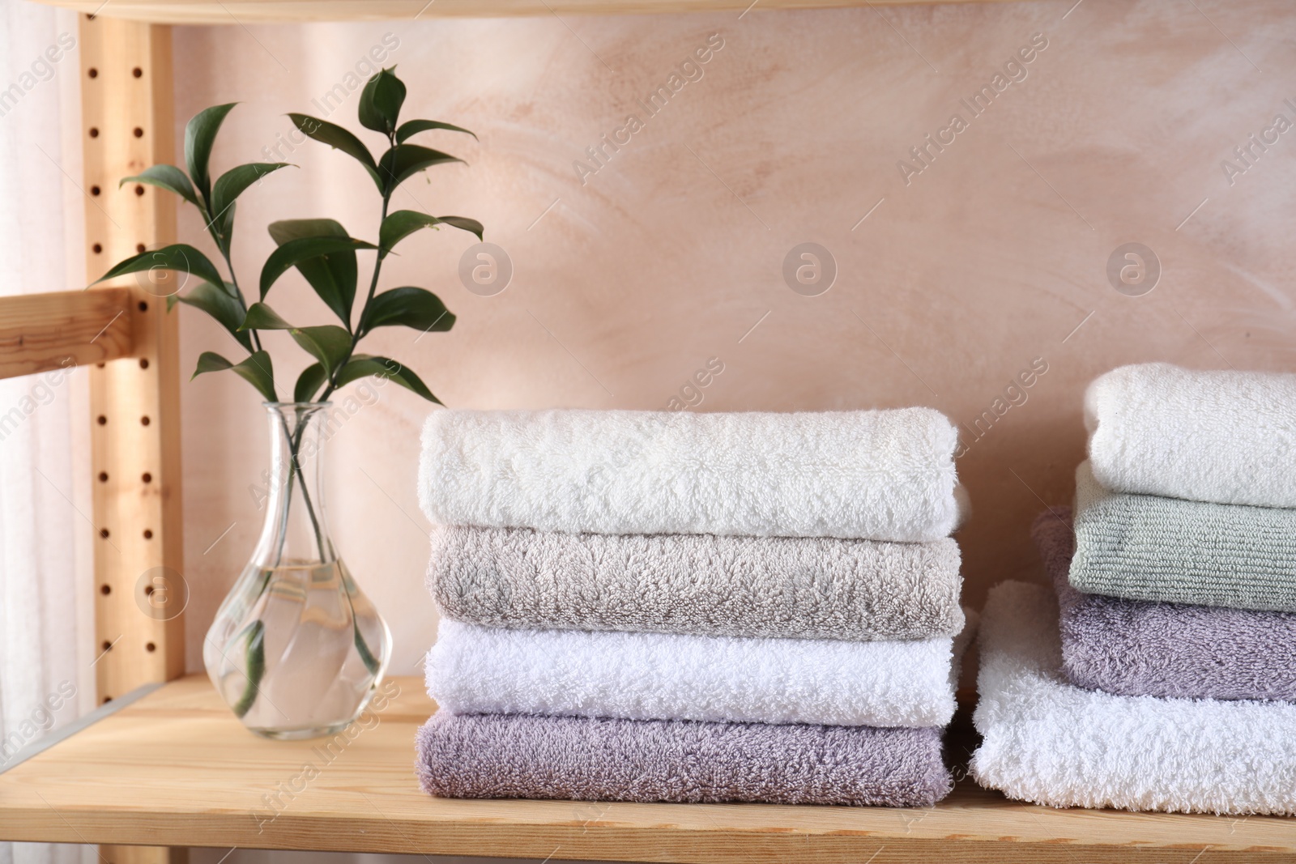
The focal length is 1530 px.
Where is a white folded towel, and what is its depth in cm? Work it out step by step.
Location: (693, 678)
Endpoints: (425, 670), (950, 686)
Apparent span = √((950 - 425)² + (686 - 670)²) = 525 px
Real span ≈ 30.1 cm
Depth = focal length · real span / apparent span = 1530 · 30.1 / 525 = 87.7 cm
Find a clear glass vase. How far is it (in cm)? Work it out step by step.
Location: (296, 605)
Endpoints: (296, 403), (296, 738)
Apparent span = 738 - 403 = 335 px
Real span ≈ 21.4 cm
Depth = focal length · real span / apparent span = 1530 · 21.4 / 335 = 97.7 cm
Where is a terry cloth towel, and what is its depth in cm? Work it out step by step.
Location: (695, 470)
Endpoints: (423, 466), (952, 478)
Apparent span = √((952 - 423)² + (478 - 466)²) = 529 px
Real span ≈ 30.6 cm
Depth = focal length · real span / apparent span = 1530 · 30.6 / 529 = 88.5 cm
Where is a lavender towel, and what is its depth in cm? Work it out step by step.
Location: (678, 762)
Endpoints: (421, 754), (946, 770)
Apparent span = √((946 - 421)² + (770 - 754)²) = 525 px
Real span ≈ 30.1 cm
Depth = focal length · real span / apparent span = 1530 · 30.1 / 525 = 87.7 cm
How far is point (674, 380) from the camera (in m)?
1.096
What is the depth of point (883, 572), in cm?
86.7
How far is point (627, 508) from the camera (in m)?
0.885
